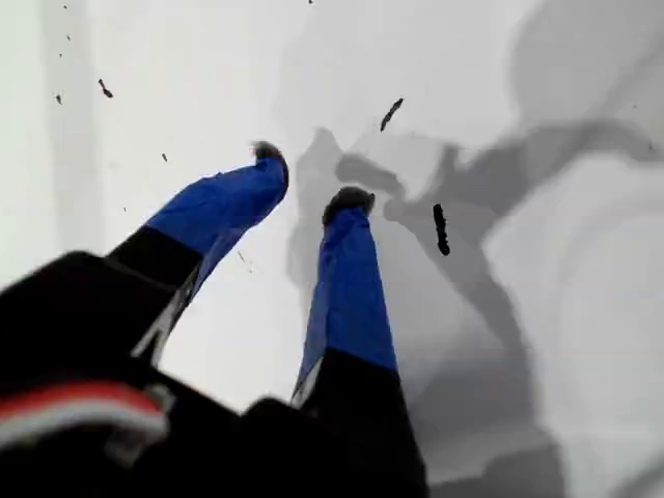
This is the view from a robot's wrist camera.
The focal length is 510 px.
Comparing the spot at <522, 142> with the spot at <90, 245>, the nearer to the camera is the spot at <522, 142>.
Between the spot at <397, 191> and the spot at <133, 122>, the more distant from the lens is the spot at <133, 122>.
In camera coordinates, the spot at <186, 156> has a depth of 22.8 cm.
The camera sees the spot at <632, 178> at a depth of 14.9 cm.
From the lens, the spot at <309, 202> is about 20.3 cm away.
